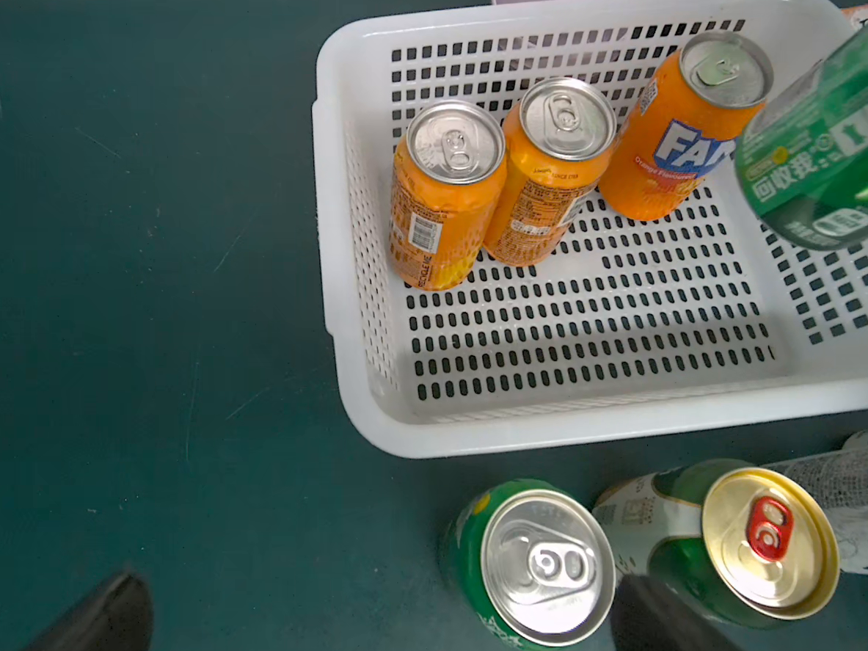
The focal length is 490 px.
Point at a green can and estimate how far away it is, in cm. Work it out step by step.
Position in the image: (529, 566)
Edge pixels: (473, 609), (595, 522)
Apparent span = √((595 − 473)² + (609 − 522)²) = 150 px
Physical span ≈ 6.1 cm
Distance = focal length × physical span / apparent span = 490 × 6.1 / 150 = 19.9 cm
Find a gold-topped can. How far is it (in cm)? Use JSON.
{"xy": [715, 526], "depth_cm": 20.6}
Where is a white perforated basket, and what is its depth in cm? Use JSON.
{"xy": [676, 324], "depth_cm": 35.3}
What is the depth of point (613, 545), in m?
0.27
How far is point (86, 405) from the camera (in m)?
0.34
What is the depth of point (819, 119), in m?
0.18
